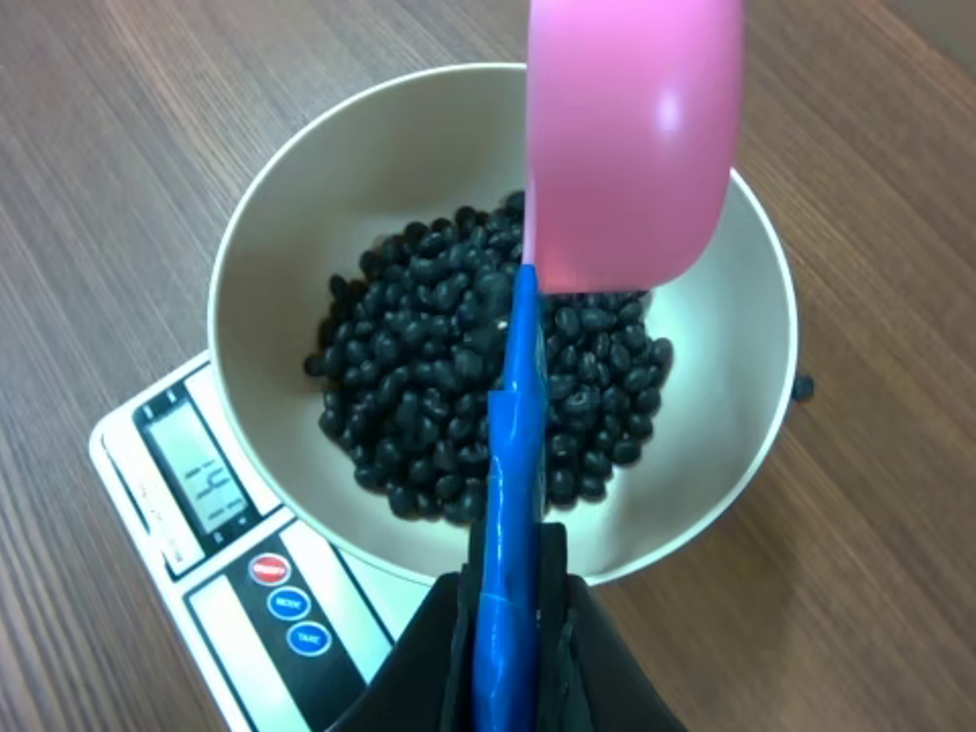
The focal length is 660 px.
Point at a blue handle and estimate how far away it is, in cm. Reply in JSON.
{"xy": [505, 680], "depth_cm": 7.3}
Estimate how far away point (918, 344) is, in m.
0.30
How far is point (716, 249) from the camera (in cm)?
22.0
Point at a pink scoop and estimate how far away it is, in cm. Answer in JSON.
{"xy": [635, 59], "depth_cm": 11.7}
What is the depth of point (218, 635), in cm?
23.2
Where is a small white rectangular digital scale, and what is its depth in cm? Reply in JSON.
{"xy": [291, 617], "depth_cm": 23.2}
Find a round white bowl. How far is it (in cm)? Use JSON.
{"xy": [409, 153], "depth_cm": 23.5}
